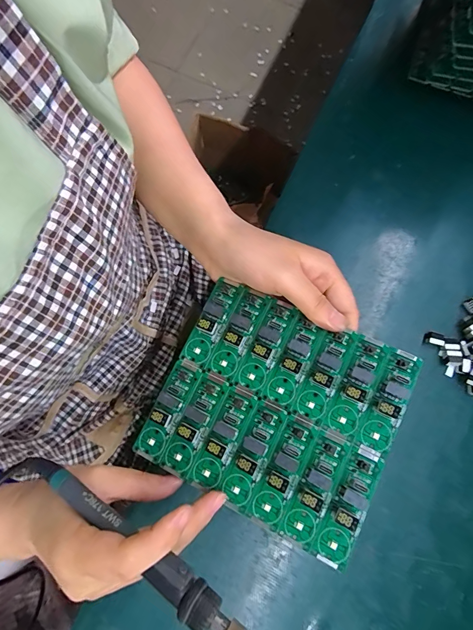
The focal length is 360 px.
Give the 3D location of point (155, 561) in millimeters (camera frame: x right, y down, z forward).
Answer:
(-40, 124, 182)

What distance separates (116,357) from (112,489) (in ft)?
0.501

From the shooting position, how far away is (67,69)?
17.2cm

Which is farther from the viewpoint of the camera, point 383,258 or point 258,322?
point 383,258

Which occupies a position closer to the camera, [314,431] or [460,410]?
[314,431]

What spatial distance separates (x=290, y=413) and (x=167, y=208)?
0.177 meters

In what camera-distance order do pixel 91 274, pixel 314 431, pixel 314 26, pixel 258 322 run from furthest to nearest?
pixel 314 26 > pixel 258 322 > pixel 314 431 > pixel 91 274

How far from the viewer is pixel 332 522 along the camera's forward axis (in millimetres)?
219

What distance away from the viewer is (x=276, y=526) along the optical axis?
0.223 meters

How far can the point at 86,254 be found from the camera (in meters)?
0.203

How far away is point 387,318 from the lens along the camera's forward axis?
0.323m

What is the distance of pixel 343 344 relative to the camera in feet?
0.809

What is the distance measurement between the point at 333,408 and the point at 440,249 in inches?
7.85

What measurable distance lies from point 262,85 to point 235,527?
1265mm

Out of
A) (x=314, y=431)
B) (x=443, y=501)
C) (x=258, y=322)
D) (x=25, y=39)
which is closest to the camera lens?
(x=25, y=39)

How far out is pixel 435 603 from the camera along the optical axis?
0.281 metres

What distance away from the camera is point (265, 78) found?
45.84 inches

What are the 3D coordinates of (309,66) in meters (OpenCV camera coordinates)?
(0.237, -0.811, 1.185)

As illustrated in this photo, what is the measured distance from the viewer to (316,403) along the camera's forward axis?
23.9 cm

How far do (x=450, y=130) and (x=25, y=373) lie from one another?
1.352ft

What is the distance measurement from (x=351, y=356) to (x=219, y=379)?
9.1 centimetres

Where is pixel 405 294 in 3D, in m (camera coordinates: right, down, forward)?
(0.152, -0.019, 0.325)
